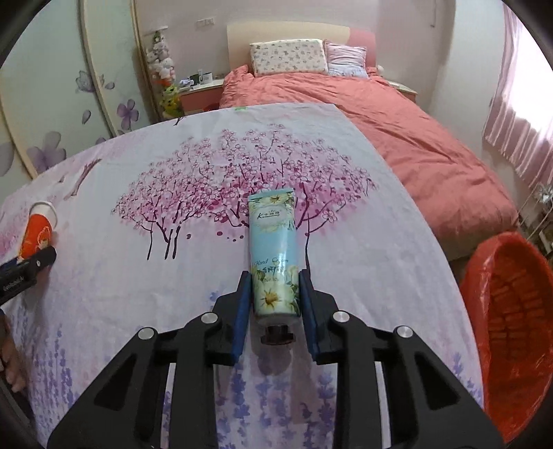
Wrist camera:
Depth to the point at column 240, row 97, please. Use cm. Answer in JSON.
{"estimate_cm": 106.4}
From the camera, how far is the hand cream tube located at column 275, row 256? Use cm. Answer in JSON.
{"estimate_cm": 11.7}
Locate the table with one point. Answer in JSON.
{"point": [104, 297]}
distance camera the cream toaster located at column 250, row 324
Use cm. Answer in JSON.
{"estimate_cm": null}
